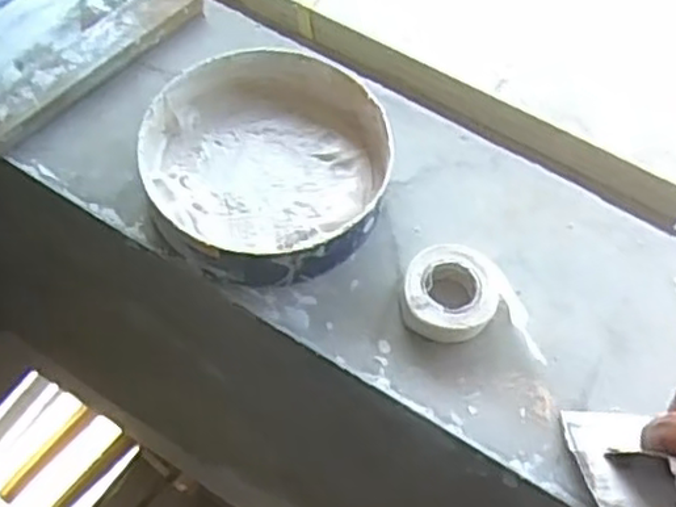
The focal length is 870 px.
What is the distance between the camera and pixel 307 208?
51.8 centimetres

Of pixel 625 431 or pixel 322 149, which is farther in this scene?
pixel 322 149

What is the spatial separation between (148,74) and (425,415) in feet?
0.958

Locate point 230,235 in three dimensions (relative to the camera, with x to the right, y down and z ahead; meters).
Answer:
(-0.063, -0.010, 0.502)

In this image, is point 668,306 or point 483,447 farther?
point 668,306

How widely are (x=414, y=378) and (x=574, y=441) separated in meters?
0.089

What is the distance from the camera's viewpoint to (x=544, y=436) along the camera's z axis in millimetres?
462

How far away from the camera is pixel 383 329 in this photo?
0.490 m

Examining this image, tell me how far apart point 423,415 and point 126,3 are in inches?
13.83

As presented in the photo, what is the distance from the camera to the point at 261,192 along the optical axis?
20.60 inches

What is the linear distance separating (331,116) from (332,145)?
0.022 m

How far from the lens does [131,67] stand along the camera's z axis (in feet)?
1.901

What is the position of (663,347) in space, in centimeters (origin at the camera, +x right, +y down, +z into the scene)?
(18.5, 5.3, 49.6)

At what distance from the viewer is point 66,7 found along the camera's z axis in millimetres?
598

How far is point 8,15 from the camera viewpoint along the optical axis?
0.597 meters

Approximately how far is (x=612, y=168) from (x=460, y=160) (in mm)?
319

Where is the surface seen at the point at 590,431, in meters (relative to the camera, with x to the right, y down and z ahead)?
(0.132, 0.093, 0.457)

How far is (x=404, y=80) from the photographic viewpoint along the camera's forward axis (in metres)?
0.862

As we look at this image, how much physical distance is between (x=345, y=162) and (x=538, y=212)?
4.78 inches

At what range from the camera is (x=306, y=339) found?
0.484m

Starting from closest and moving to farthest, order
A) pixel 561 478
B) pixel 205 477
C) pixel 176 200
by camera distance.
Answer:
pixel 561 478 < pixel 176 200 < pixel 205 477

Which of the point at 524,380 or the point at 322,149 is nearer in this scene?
the point at 524,380

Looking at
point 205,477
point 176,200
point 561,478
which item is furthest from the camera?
point 205,477
